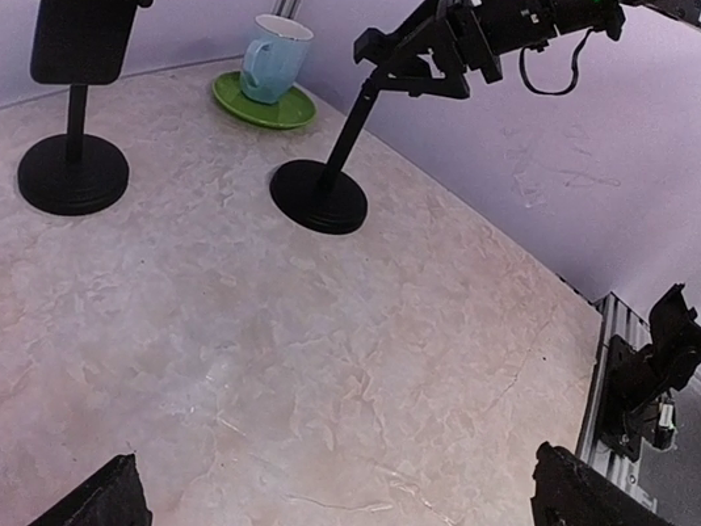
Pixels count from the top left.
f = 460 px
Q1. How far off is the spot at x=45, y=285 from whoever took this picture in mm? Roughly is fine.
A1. 302 mm.

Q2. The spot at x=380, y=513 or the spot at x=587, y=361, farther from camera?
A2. The spot at x=587, y=361.

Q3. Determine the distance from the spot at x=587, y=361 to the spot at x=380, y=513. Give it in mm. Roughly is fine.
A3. 359 mm.

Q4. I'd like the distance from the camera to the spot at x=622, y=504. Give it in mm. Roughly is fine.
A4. 66 mm.

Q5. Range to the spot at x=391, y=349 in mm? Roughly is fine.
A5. 408 mm.

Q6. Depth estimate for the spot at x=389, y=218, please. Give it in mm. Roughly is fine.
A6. 551 mm.

